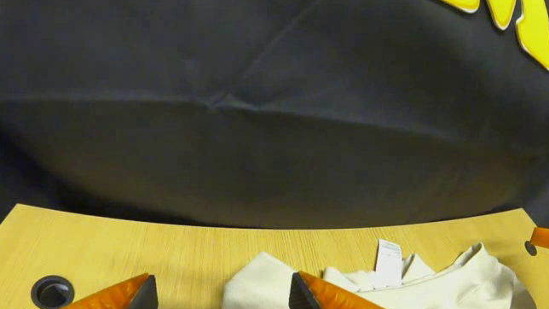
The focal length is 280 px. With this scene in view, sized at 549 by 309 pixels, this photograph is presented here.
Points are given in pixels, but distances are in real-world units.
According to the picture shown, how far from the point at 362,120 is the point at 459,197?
0.28 m

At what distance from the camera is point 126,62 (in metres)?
0.21

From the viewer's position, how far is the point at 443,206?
39.6 centimetres

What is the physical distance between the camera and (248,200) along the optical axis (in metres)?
0.32

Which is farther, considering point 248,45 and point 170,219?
point 170,219

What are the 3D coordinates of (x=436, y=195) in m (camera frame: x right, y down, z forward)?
(0.263, 0.069, 0.376)

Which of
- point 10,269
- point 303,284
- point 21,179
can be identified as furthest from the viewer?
point 21,179

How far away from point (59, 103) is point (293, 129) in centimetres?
24.8

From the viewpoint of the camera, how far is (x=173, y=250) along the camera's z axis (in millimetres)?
296

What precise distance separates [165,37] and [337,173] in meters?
0.24

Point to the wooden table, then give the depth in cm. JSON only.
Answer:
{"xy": [197, 258], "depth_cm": 29.7}

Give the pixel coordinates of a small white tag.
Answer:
(387, 262)

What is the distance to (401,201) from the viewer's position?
374 mm

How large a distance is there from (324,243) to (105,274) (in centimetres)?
29.0

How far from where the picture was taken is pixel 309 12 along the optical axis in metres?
0.21

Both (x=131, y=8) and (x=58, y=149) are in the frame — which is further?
(x=58, y=149)

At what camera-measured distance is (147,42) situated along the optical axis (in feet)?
0.68

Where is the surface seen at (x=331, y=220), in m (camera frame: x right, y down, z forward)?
(0.082, 0.104, 0.369)

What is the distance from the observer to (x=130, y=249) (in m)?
0.27
